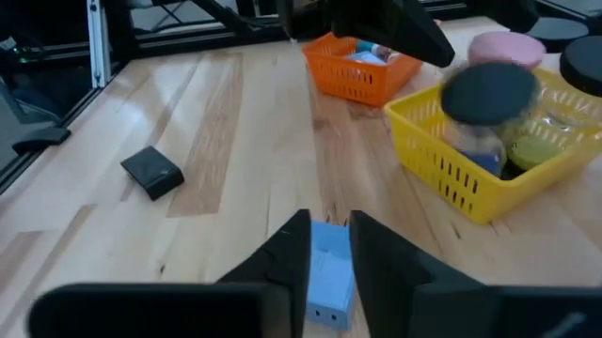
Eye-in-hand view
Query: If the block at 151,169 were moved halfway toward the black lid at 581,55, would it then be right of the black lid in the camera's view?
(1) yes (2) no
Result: 2
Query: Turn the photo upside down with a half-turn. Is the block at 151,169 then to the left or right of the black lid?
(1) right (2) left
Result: 1
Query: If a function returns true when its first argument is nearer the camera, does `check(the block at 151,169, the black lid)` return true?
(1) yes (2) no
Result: 2
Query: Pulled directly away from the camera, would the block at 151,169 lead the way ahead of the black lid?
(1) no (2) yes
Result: 2
